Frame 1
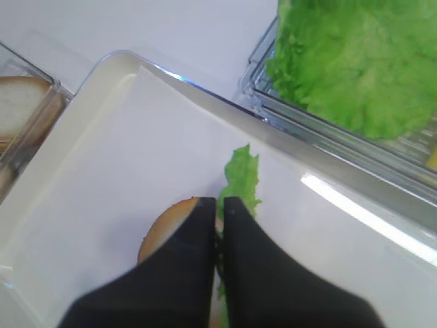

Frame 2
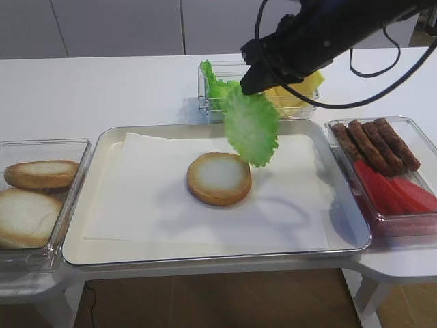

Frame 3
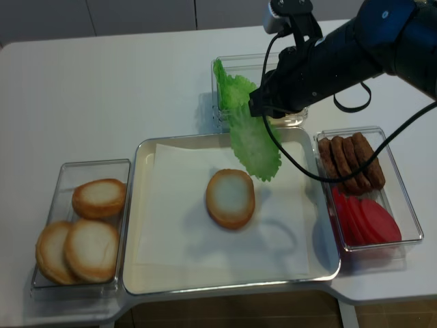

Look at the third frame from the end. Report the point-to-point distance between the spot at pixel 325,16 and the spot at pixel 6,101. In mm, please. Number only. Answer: 300
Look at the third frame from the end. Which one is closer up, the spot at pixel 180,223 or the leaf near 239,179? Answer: leaf near 239,179
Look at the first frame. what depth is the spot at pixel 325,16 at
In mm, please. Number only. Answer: 213
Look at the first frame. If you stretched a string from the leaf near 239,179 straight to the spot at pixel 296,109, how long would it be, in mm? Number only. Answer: 59
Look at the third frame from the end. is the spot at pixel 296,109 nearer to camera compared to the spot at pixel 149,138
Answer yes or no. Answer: Yes.
